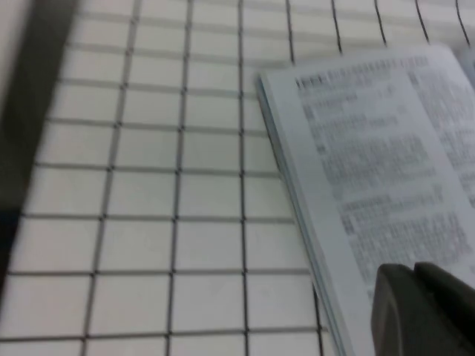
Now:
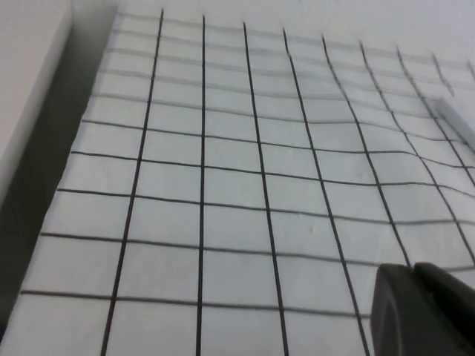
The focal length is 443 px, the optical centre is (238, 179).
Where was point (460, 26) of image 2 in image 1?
out of view
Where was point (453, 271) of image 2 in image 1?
hidden
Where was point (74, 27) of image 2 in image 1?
out of view
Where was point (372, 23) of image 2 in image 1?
out of view
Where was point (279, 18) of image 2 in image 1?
out of view
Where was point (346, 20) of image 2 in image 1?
out of view
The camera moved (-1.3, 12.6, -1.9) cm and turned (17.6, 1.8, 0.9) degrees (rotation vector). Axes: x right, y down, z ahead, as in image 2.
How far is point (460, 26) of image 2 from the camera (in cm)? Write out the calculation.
Match in image 1: out of view, so can't triangulate
Depth by eye ≈ 57.7 cm
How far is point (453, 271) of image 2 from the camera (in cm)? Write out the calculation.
Match in image 1: hidden, so can't triangulate
Depth by eye ≈ 31.9 cm
